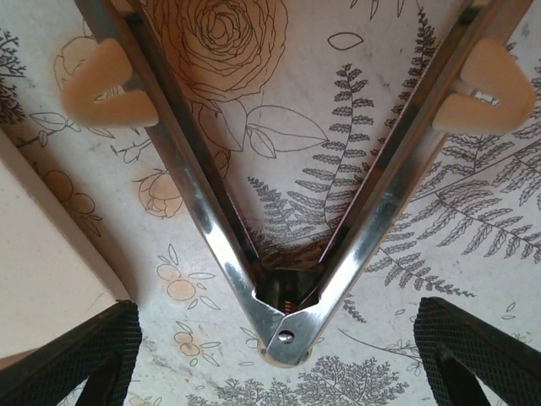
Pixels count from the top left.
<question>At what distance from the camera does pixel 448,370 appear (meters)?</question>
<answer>0.081 m</answer>
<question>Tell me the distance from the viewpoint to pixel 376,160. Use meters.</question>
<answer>0.103 m</answer>
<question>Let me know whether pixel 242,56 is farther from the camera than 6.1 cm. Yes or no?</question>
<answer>yes</answer>
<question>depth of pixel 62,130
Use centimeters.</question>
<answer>10.7 cm</answer>
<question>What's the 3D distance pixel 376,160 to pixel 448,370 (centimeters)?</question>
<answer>6.1 cm</answer>
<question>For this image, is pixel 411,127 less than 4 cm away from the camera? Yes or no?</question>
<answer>no</answer>
